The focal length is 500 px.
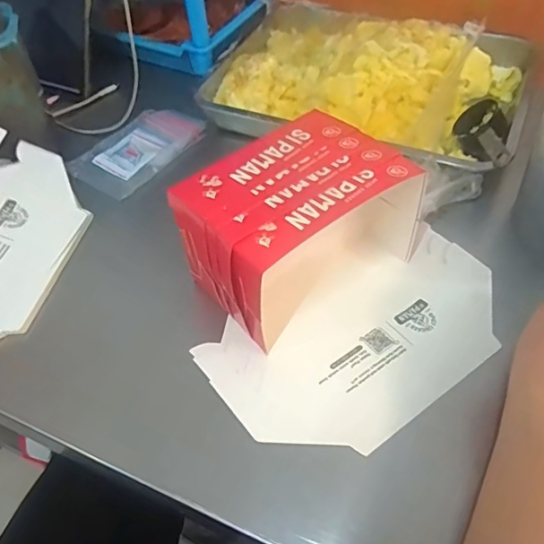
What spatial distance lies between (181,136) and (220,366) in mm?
348

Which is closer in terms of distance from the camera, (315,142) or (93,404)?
(315,142)

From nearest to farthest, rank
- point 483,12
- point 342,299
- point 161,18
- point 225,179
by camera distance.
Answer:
point 225,179 → point 342,299 → point 483,12 → point 161,18

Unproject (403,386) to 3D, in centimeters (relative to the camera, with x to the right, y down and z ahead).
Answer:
(11.3, 9.8, 41.7)

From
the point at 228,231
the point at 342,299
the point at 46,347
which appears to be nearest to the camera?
the point at 228,231

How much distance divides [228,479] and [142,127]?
18.45 inches

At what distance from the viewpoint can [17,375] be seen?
56.8cm

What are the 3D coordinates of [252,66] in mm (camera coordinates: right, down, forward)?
(-24, -257, 674)

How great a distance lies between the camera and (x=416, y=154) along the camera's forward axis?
0.52m

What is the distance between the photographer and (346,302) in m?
0.48

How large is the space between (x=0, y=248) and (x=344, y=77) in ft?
1.40

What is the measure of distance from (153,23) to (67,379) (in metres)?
0.53

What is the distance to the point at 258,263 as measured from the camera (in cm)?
37.1

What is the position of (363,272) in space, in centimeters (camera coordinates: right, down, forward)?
(9.3, 0.2, 50.8)

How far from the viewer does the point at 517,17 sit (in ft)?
2.28

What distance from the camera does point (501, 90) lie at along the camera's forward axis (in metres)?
0.67

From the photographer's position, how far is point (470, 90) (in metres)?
0.67

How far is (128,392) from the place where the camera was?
2.052 ft

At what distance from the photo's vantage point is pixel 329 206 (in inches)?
15.86

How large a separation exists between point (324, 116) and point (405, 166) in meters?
0.11

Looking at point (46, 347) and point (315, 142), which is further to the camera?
point (46, 347)

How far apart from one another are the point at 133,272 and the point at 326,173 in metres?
0.29

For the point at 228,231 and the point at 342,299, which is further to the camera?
the point at 342,299
